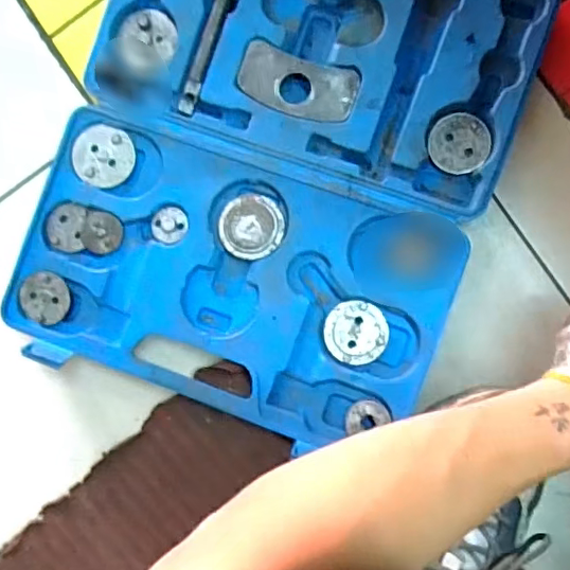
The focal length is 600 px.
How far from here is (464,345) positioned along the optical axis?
488 mm

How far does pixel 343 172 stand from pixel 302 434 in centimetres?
20.9

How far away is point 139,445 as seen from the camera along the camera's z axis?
1.675 ft

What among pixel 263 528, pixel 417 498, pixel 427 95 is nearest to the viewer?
pixel 263 528

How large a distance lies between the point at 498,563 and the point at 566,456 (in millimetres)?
117

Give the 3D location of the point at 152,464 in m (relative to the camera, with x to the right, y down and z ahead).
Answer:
(-0.113, 0.152, 0.508)

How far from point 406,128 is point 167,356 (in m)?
0.265

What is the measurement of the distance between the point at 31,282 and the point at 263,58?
0.265 m

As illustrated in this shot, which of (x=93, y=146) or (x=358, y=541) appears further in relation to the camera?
(x=93, y=146)

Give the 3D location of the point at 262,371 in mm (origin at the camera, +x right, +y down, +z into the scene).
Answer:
(-18, 68, 476)

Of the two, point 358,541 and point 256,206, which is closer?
point 358,541

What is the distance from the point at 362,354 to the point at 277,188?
0.488ft

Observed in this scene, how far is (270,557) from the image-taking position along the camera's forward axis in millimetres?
240

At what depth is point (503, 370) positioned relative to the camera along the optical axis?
485 millimetres

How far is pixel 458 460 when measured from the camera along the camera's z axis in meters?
0.308

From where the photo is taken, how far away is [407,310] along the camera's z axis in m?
0.473

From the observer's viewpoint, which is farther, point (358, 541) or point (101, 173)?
point (101, 173)

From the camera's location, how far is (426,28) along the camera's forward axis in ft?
1.601

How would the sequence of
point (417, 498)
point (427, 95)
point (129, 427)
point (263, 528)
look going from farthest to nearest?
point (129, 427) > point (427, 95) > point (417, 498) > point (263, 528)

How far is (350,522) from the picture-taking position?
26.4cm

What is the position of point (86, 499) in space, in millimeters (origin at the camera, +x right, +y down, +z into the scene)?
(-171, 184, 514)

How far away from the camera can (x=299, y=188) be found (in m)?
0.480

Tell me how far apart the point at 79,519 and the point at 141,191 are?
28.6 centimetres
